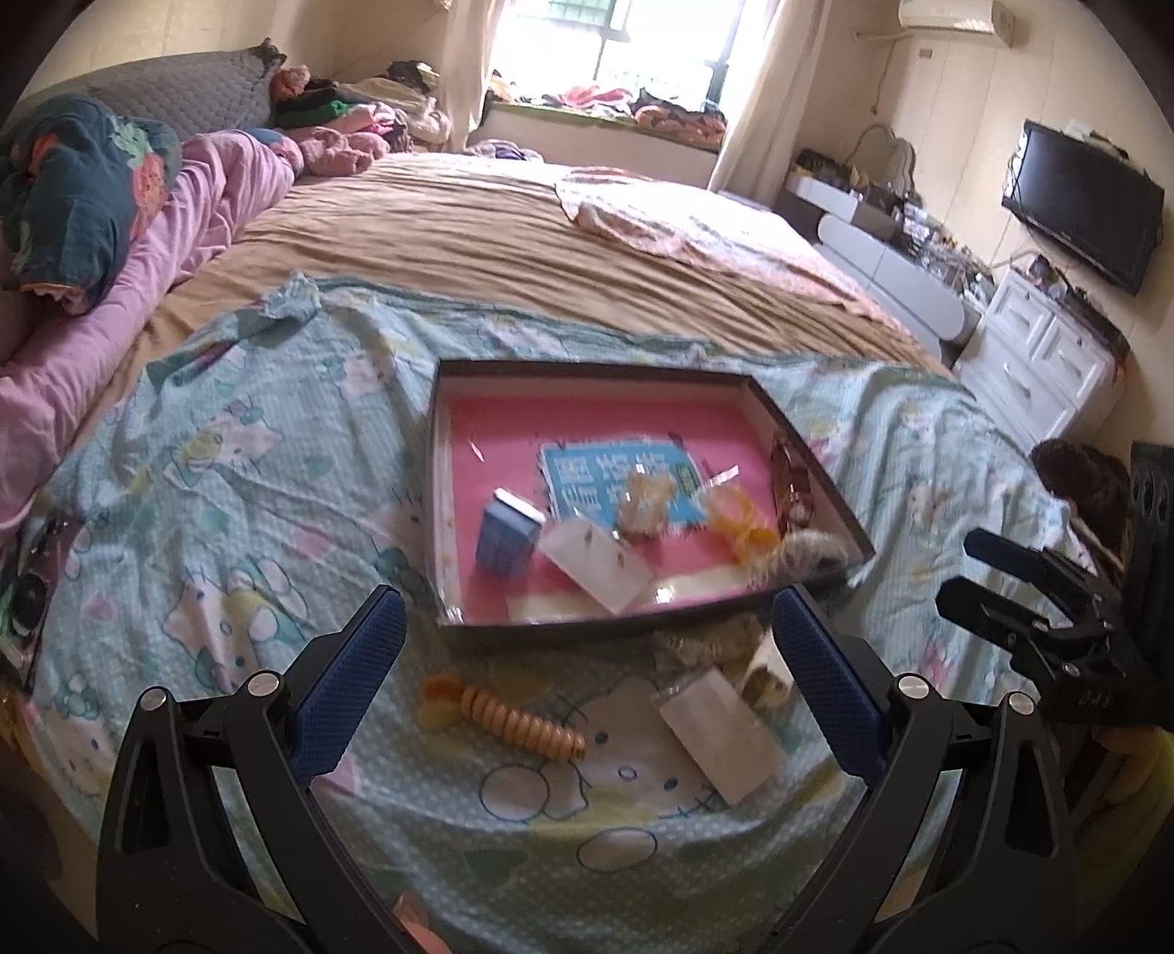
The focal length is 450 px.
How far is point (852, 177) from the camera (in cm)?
201.6
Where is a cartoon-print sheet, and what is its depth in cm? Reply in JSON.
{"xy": [221, 478], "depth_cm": 25.8}
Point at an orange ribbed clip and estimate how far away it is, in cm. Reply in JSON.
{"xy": [507, 716], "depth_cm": 18.6}
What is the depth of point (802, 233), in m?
2.158
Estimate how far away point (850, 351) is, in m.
0.647
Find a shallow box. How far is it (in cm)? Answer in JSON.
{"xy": [808, 470], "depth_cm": 35.7}
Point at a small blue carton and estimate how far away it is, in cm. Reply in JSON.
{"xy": [507, 540], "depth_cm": 23.8}
